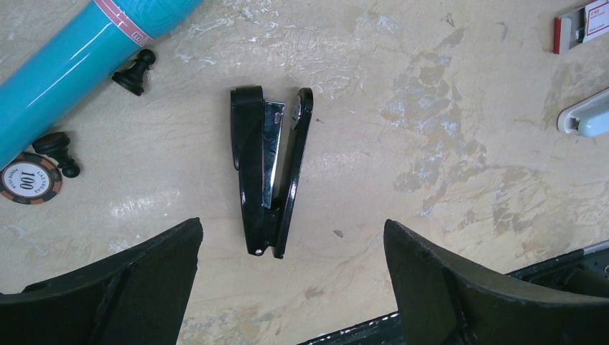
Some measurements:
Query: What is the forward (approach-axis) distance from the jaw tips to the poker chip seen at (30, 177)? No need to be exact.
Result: approx. 7 centimetres
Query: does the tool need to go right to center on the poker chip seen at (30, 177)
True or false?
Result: false
